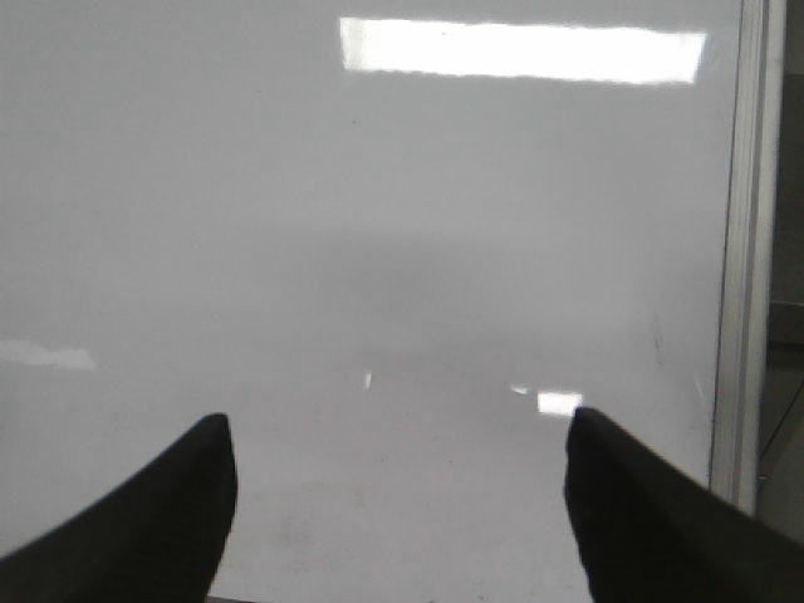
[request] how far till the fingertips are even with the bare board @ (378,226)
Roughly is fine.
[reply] 18 cm.
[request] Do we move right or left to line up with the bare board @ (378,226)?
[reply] Left.
